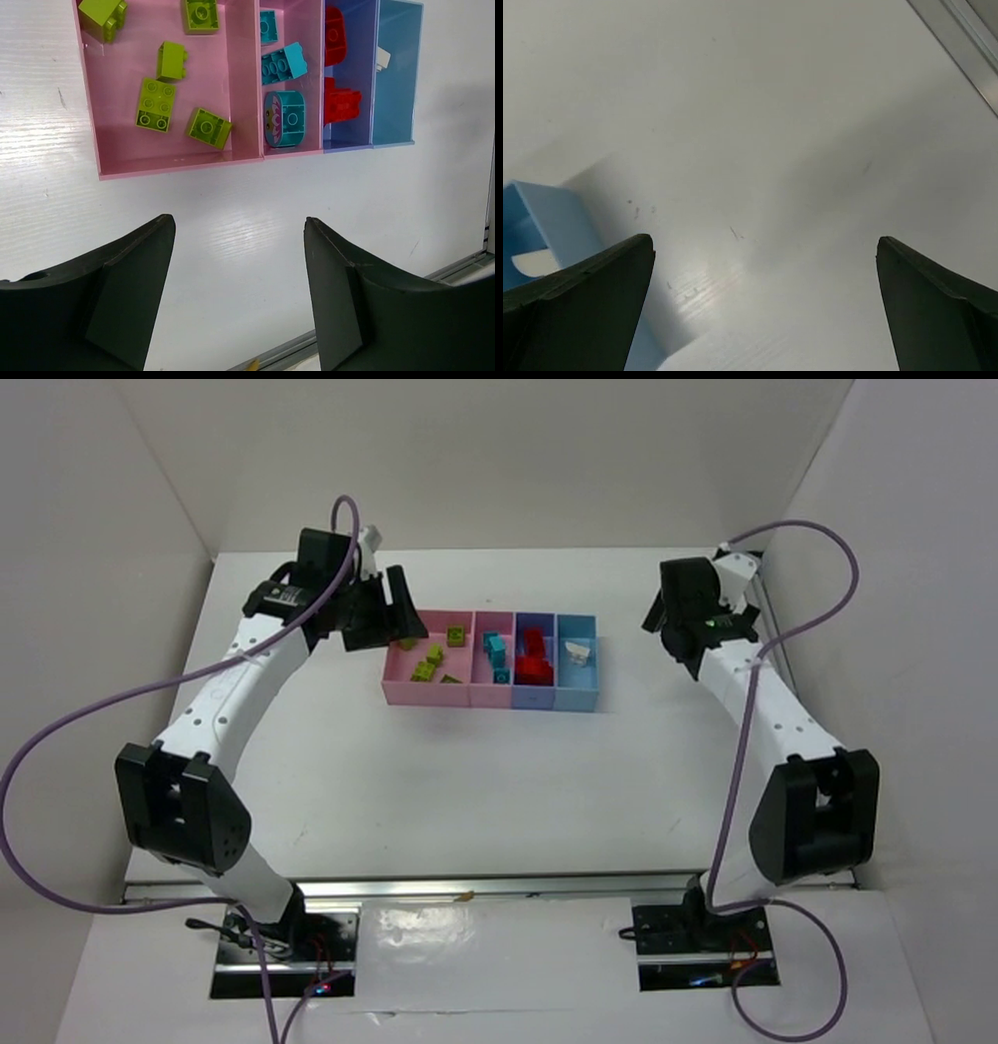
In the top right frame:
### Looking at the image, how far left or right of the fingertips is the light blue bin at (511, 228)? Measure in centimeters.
It's 22.1 cm to the left.

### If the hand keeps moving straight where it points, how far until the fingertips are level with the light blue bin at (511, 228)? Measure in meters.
Around 0.106 m to go.

